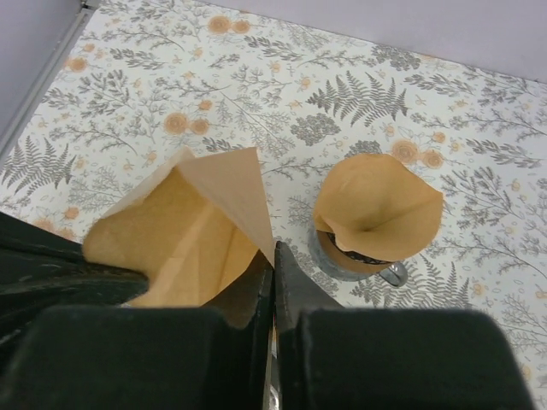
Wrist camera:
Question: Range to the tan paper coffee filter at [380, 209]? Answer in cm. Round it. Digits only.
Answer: 35

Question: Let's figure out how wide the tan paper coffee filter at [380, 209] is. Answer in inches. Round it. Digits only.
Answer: 4

